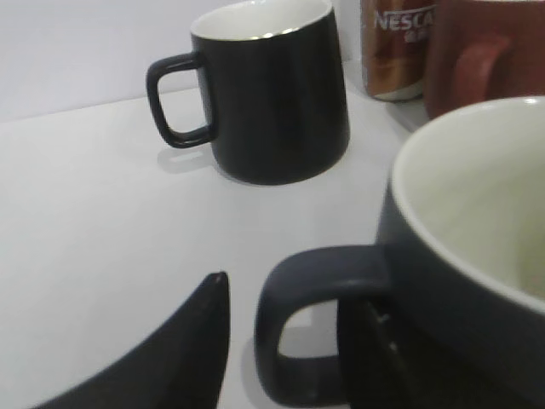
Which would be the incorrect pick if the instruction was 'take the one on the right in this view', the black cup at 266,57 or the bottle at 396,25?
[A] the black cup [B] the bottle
A
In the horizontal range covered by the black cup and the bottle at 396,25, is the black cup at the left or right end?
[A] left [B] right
A
